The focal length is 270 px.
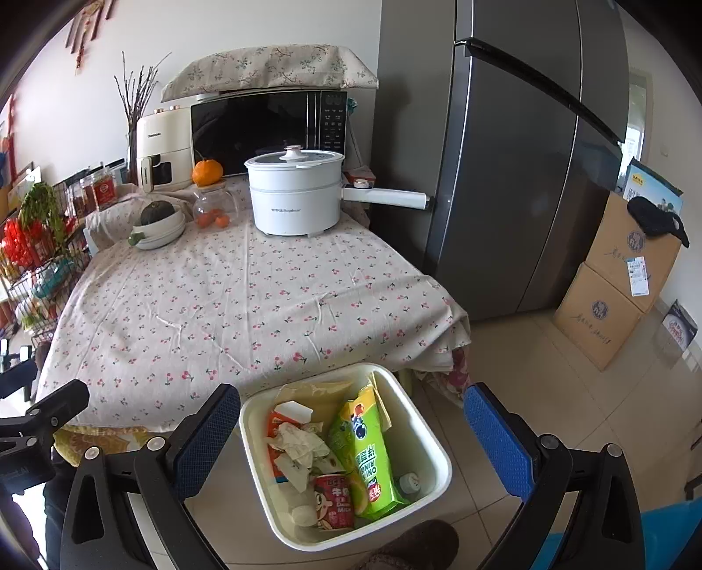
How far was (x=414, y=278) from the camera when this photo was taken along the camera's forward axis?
471mm

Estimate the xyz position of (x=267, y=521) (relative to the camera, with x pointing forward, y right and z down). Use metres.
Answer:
(0.393, -0.169, 0.422)

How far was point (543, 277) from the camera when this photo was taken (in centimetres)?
79.1

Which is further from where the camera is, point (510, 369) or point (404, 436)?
point (510, 369)

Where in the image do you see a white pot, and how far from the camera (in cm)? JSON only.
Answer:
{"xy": [294, 193], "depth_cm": 51.8}

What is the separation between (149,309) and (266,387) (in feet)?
0.915

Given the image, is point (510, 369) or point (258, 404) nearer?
point (258, 404)

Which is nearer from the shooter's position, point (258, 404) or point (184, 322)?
point (258, 404)

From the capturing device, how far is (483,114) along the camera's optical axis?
1.330 feet

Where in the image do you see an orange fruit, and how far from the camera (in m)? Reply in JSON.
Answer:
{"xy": [206, 172], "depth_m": 0.542}

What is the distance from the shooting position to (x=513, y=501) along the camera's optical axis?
1.374 ft

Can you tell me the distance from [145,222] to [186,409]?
0.534 m

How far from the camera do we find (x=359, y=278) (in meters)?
0.479

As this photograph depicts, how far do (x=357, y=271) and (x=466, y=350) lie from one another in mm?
274

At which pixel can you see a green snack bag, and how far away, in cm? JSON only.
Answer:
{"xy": [369, 456], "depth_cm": 30.7}

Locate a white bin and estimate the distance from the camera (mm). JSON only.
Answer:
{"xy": [432, 443], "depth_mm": 303}

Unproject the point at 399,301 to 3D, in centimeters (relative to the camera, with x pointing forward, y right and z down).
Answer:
(43.2, 7.6, -1.1)

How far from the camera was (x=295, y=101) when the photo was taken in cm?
56.6

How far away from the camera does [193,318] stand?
1.244 ft

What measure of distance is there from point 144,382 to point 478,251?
0.744m

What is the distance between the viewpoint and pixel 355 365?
0.389m
